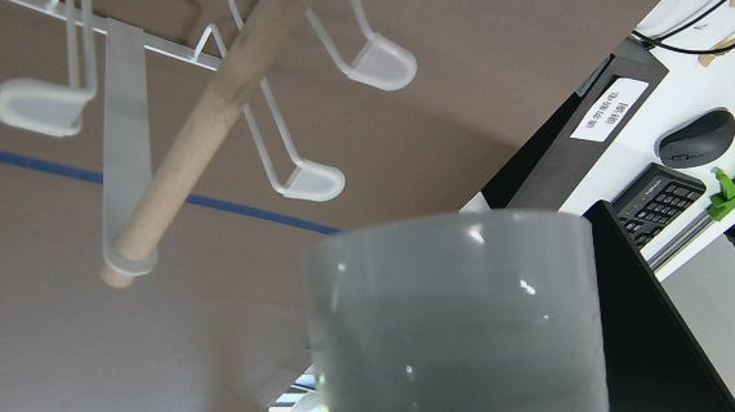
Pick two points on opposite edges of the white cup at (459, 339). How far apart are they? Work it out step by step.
Real span: about 6.3 cm
Edge pixels: (312, 349), (600, 330)
Apparent span = sqrt((600 - 312)^2 + (349 - 330)^2) = 289 px
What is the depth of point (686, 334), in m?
0.480
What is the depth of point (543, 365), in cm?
11.5
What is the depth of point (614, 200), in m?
0.854
